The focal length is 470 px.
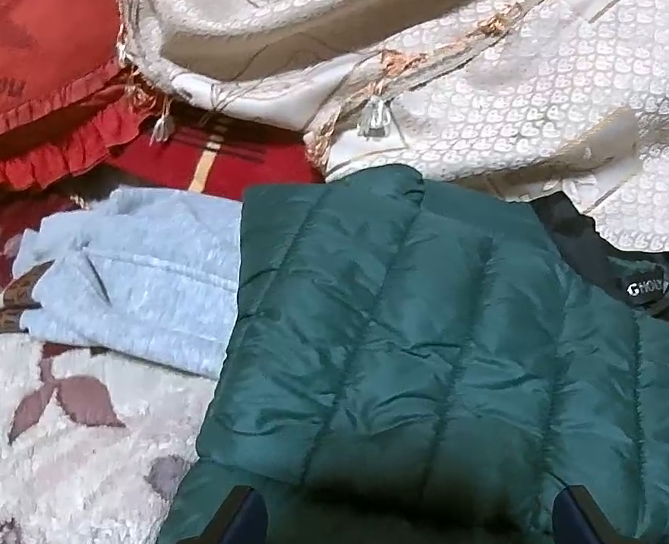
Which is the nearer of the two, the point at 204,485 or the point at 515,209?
the point at 204,485

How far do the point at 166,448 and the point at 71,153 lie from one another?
0.319 metres

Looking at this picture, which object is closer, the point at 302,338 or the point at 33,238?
the point at 302,338

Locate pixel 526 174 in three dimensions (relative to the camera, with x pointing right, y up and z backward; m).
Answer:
(0.138, 0.077, -0.322)

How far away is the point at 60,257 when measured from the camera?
0.911ft

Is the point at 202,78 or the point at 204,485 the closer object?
the point at 204,485

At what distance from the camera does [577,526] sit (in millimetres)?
79

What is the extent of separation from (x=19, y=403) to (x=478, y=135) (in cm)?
34.8

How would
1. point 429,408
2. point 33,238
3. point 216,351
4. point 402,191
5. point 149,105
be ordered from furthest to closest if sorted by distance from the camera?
point 149,105
point 33,238
point 402,191
point 216,351
point 429,408

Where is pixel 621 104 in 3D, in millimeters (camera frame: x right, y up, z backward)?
(201, 136, -283)

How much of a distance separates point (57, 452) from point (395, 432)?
170mm

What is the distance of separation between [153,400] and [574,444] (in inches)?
8.33

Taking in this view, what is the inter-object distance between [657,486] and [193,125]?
16.86 inches

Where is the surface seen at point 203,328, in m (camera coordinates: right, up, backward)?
(-0.076, -0.030, -0.260)

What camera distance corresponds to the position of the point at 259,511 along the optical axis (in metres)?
0.101

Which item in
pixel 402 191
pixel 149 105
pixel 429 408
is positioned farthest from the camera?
pixel 149 105

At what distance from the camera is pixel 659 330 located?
232 mm

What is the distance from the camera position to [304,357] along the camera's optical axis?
0.658 ft

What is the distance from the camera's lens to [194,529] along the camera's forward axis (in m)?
0.143

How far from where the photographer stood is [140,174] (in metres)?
0.390

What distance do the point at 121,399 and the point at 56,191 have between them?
0.252m

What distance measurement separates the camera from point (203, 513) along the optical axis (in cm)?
14.9

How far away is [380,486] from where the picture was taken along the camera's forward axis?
0.164 metres
